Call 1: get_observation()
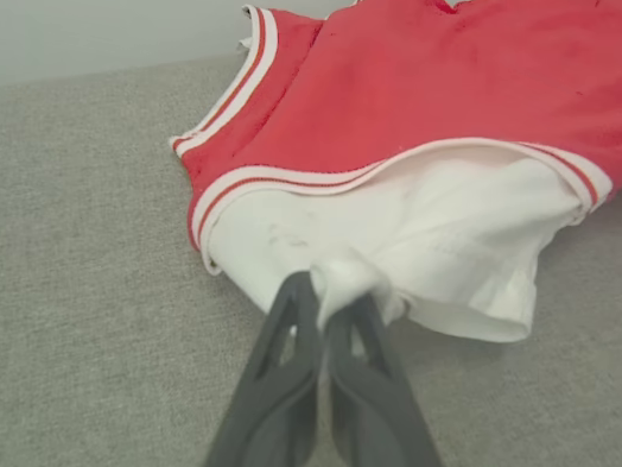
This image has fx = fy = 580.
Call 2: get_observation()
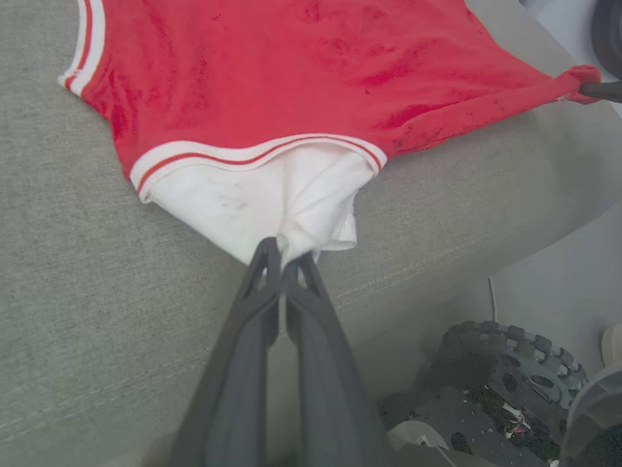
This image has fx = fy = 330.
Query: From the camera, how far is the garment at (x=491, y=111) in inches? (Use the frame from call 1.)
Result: 10.5 inches
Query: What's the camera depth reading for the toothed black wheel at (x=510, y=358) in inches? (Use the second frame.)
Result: 18.6 inches
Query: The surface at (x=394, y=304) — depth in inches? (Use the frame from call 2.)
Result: 9.5 inches
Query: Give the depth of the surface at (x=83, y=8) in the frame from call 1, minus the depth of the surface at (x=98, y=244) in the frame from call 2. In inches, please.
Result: 12.9 inches
